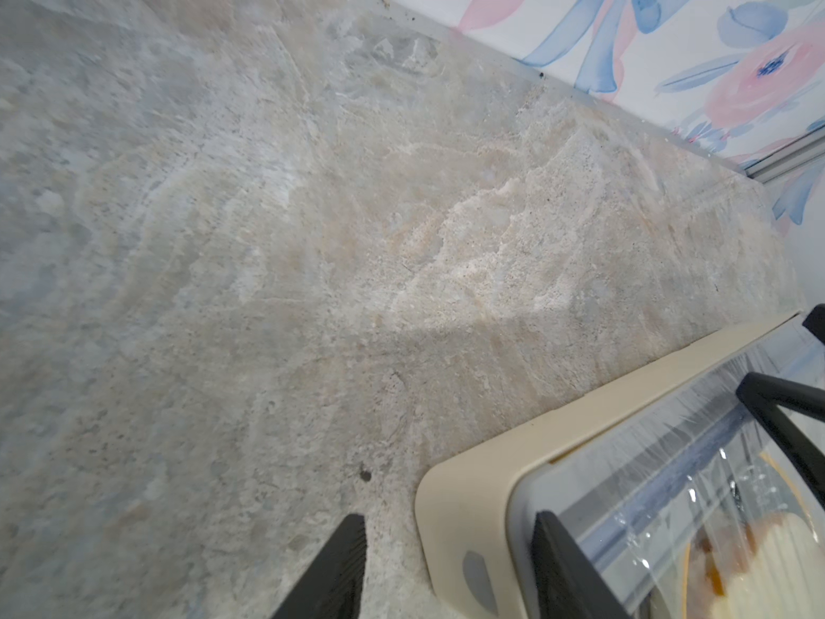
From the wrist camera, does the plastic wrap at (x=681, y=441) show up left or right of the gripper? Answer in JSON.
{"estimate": "right"}
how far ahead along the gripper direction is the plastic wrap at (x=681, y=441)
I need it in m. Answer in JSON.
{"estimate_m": 0.046}
